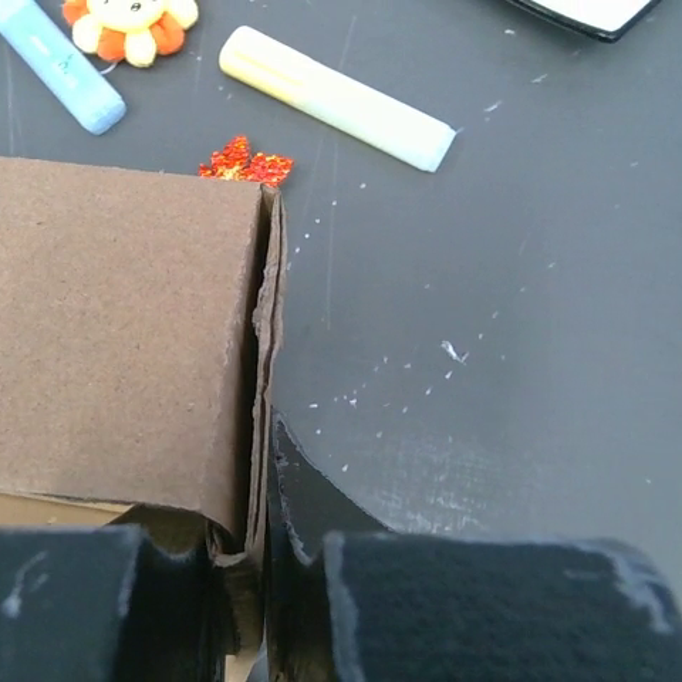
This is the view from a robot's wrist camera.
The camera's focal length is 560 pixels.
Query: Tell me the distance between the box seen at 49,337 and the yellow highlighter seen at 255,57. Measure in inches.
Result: About 8.5 inches apart.
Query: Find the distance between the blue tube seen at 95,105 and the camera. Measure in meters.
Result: Estimated at 0.264 meters.
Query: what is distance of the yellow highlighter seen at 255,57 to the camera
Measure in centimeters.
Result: 25.9 centimeters or so.
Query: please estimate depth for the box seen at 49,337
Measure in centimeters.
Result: Around 9.1 centimeters.
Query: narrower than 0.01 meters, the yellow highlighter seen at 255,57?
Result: No
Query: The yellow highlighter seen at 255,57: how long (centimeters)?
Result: 11.6 centimeters.
